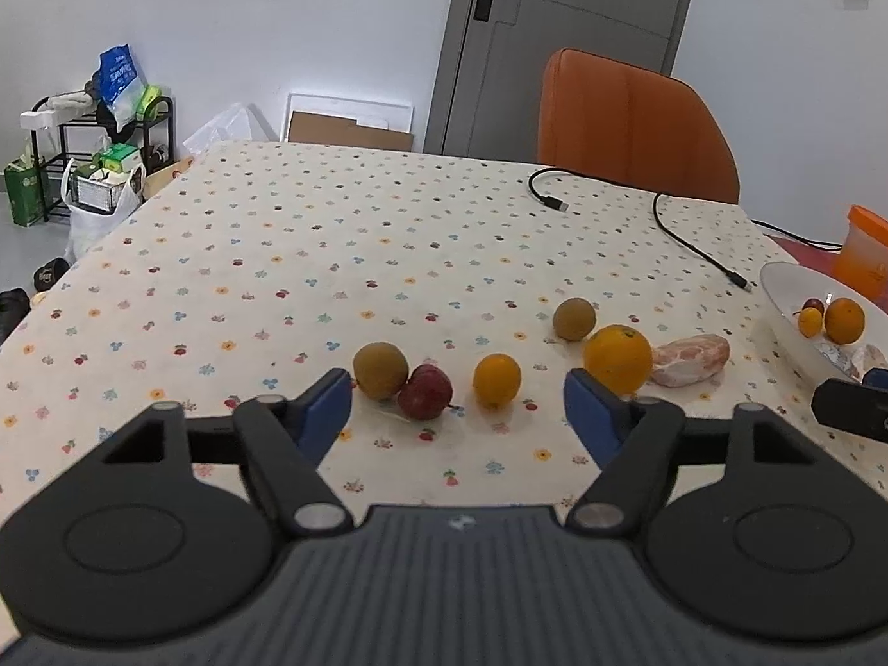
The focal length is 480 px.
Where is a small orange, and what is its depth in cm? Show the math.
Position in the image: (495, 378)
Edges: (497, 353), (497, 406)
Size in pixels = 406 − 353 = 53 px
True size ≈ 2.6 cm
Depth = focal length × true size / size in pixels = 480 × 2.6 / 53 = 23.5 cm
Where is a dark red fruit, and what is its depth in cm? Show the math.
Position in the image: (424, 395)
Edges: (410, 417), (442, 372)
Size in pixels = √((442 − 410)² + (417 − 372)²) = 55 px
True size ≈ 2.5 cm
Depth = focal length × true size / size in pixels = 480 × 2.5 / 55 = 21.8 cm
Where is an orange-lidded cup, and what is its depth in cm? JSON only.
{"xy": [858, 265], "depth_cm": 43.3}
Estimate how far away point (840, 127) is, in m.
0.872
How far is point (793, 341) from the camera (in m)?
0.276
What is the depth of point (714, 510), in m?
0.056
